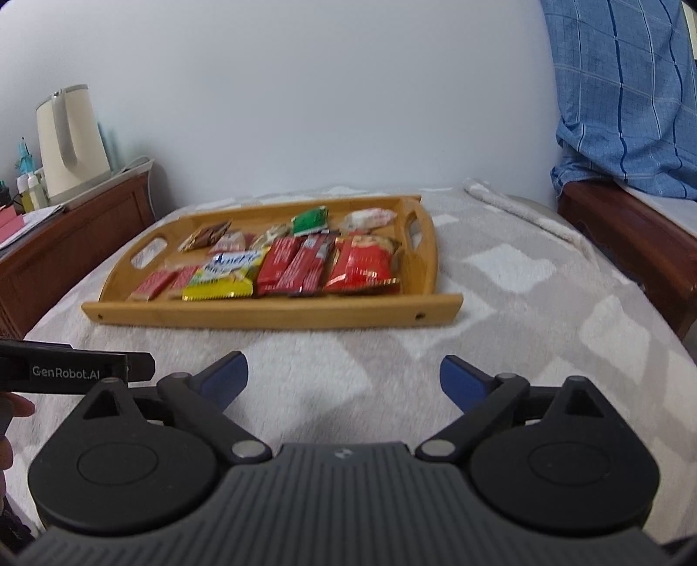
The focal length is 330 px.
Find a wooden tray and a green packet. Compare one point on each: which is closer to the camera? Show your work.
Wooden tray: at (414, 307), depth ≈ 23.1 cm
Green packet: at (313, 220), depth ≈ 38.0 cm
Comparison: 23.1 < 38.0
Closer to the camera: wooden tray
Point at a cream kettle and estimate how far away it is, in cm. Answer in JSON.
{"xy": [81, 173], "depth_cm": 47.3}
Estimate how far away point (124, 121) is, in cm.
64.9
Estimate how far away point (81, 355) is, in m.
0.12
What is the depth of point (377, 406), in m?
0.19
